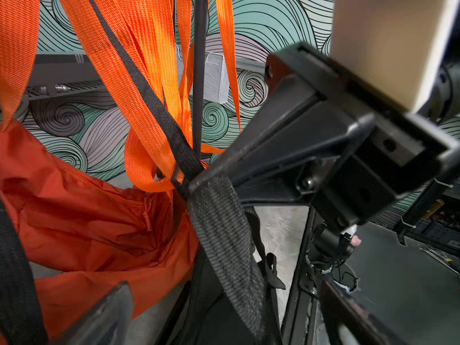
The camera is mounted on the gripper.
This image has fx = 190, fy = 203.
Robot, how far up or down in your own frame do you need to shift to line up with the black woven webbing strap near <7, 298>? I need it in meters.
down 0.05

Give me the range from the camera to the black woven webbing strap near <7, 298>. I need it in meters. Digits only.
0.14

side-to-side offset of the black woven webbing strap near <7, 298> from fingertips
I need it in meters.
left 0.16

